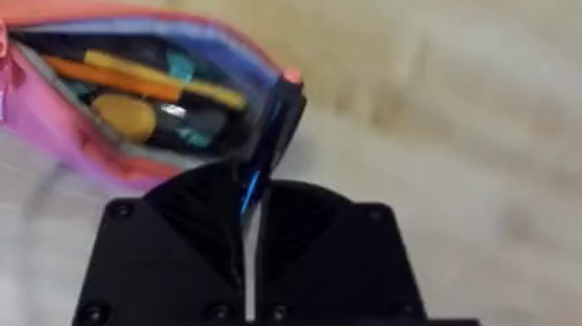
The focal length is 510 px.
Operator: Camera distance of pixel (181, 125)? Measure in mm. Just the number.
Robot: 333
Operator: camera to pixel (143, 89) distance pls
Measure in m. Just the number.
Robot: 0.32
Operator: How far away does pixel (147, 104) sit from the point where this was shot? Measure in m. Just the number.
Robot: 0.32
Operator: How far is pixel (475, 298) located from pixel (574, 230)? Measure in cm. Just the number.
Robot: 12
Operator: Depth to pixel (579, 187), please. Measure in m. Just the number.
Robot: 0.49
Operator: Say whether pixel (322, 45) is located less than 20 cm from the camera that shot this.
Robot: No.
